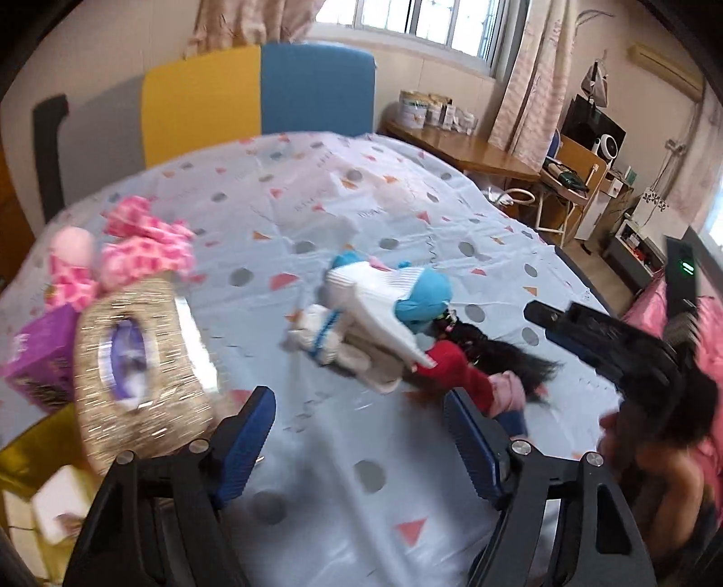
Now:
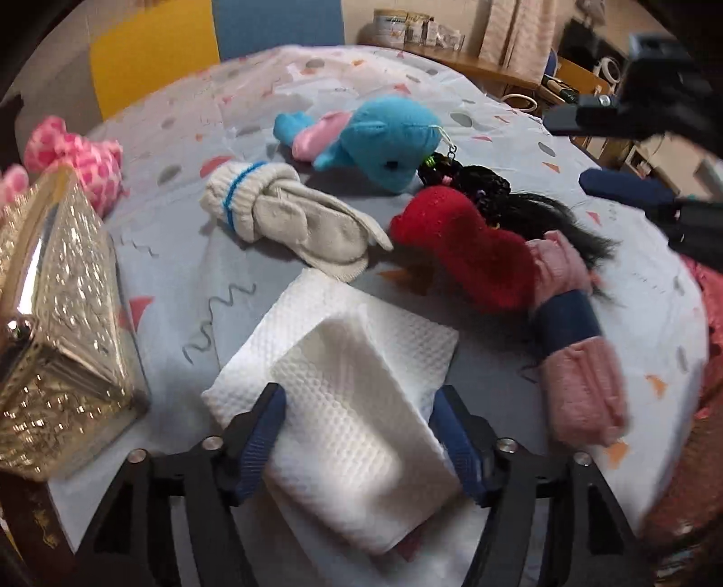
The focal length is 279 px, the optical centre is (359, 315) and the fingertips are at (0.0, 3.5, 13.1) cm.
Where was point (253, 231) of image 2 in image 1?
[331, 361]
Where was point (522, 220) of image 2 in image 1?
[494, 356]
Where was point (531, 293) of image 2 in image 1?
[489, 411]
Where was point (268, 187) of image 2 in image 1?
[345, 337]
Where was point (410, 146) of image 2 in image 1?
[429, 314]
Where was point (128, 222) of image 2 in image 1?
[212, 317]
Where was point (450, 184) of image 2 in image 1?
[450, 333]
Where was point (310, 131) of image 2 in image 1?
[362, 280]
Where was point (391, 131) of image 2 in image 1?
[420, 307]
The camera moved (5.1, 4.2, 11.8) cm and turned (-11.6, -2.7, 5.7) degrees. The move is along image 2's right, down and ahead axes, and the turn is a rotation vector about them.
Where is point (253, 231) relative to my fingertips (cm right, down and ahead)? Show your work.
Match in image 1: (331, 361)
Lens distortion: too large to triangulate
Estimated depth ≈ 15.3 cm
Right of the camera ≈ -6.4 cm
Down from the camera ≈ -5.1 cm
Offset = (right, down, depth) − fingertips = (-6.4, -5.1, 15.3) − (0.0, 3.5, 13.1) = (-6.4, -8.6, 2.2) cm
Is that point where the fingertips would close? no
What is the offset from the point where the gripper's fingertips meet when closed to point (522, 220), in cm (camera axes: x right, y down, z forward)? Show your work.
Match in image 1: (494, 356)
Lens distortion: too large to triangulate
Estimated depth ≈ 16.1 cm
Right of the camera ≈ 11.3 cm
Down from the camera ≈ -6.6 cm
Offset = (right, down, depth) − fingertips = (11.3, -6.6, 16.1) − (0.0, 3.5, 13.1) = (11.3, -10.1, 3.0) cm
Is that point where the fingertips would close? no
